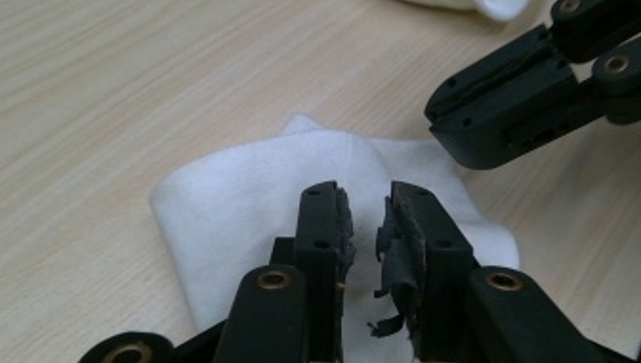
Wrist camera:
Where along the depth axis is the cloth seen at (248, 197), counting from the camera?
~10.9 centimeters.
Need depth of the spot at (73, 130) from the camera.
~16.2 centimeters.
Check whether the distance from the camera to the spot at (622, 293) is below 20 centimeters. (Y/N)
Y.
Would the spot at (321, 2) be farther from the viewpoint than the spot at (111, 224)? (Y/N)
Y.
